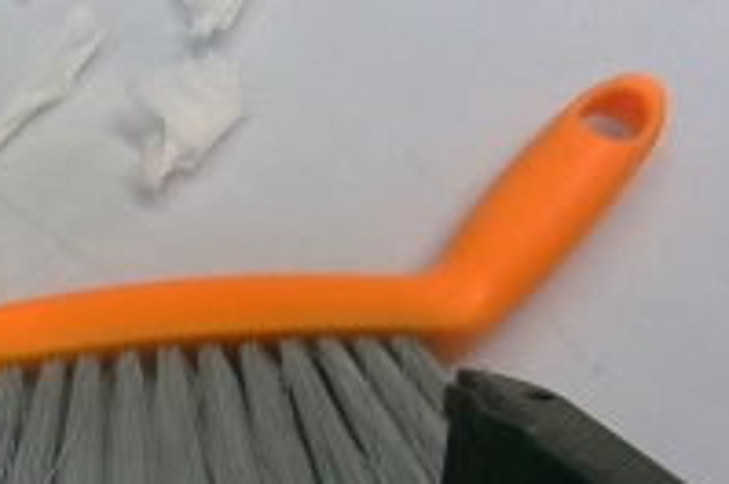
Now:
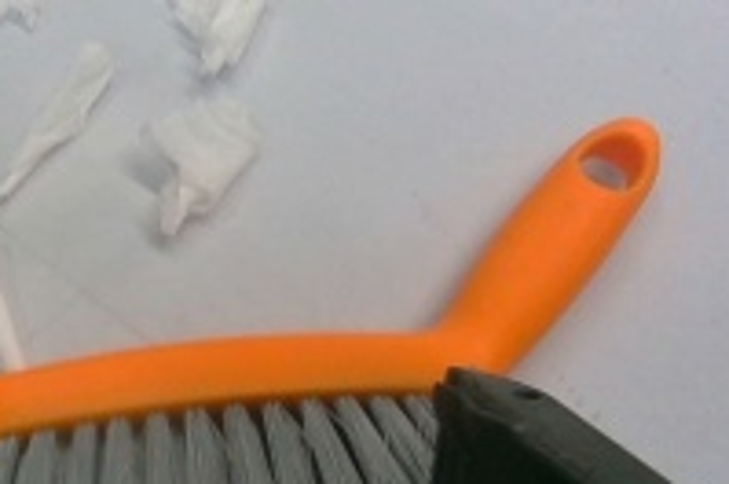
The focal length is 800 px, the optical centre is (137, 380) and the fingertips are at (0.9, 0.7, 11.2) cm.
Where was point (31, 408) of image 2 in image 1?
out of view
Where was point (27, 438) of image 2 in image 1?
out of view
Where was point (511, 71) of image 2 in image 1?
[510, 35]
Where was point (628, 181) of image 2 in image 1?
[632, 133]
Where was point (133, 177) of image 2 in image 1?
[119, 136]
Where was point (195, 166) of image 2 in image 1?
[183, 125]
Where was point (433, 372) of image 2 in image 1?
[422, 314]
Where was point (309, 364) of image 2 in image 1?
[291, 306]
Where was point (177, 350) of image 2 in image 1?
[152, 288]
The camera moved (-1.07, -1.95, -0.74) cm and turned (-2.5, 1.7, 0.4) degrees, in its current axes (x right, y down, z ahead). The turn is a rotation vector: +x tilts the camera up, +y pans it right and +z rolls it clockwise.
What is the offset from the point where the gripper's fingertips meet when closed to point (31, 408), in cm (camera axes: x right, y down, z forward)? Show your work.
Match in image 1: out of view, so can't triangulate
Depth by eye ≈ 16.6 cm
Right of the camera = (x - centre x) · depth / focal length = (31 - 137) · 16.6 / 800 = -2.2 cm
Down from the camera = (y - centre y) · depth / focal length = (408 - 380) · 16.6 / 800 = 0.6 cm
Offset = (right, down, depth) - fingertips = (-2.2, 0.6, 16.6) - (0.9, 0.7, 11.2) = (-3.1, -0.1, 5.4) cm
Would closing now pinch that exact spot? no
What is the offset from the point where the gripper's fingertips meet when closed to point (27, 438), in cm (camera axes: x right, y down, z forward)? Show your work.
Match in image 1: out of view, so can't triangulate
Depth by eye ≈ 16.6 cm
Right of the camera = (x - centre x) · depth / focal length = (27 - 137) · 16.6 / 800 = -2.3 cm
Down from the camera = (y - centre y) · depth / focal length = (438 - 380) · 16.6 / 800 = 1.2 cm
Offset = (right, down, depth) - fingertips = (-2.3, 1.2, 16.6) - (0.9, 0.7, 11.2) = (-3.2, 0.5, 5.4) cm
Would closing now pinch that exact spot? no
